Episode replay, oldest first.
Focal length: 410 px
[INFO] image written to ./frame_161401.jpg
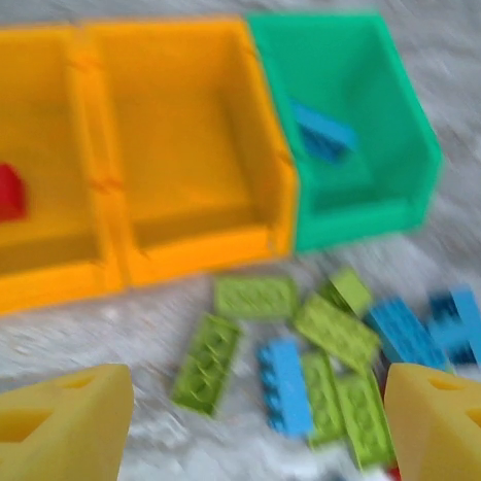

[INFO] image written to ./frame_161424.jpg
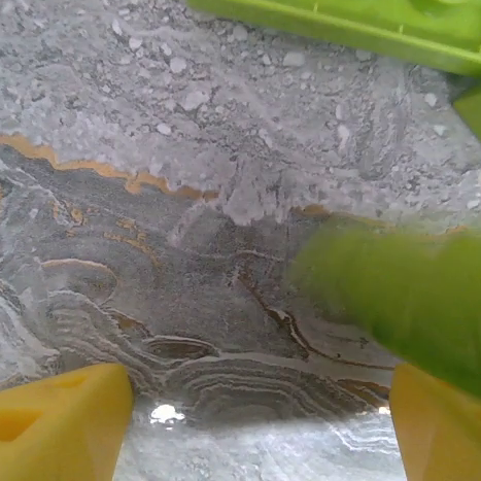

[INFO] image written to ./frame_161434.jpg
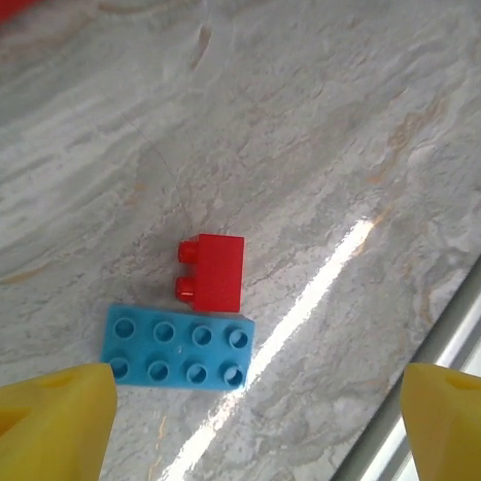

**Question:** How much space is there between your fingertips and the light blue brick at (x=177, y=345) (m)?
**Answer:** It measures 0.09 m.

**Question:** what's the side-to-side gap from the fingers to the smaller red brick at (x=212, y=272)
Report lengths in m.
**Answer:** For the smaller red brick at (x=212, y=272): 0.02 m left.

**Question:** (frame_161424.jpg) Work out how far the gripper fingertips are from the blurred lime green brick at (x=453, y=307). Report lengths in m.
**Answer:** It's 0.05 m.

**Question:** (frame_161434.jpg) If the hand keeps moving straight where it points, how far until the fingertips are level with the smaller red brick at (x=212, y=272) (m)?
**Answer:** 0.07 m in the pointing direction.

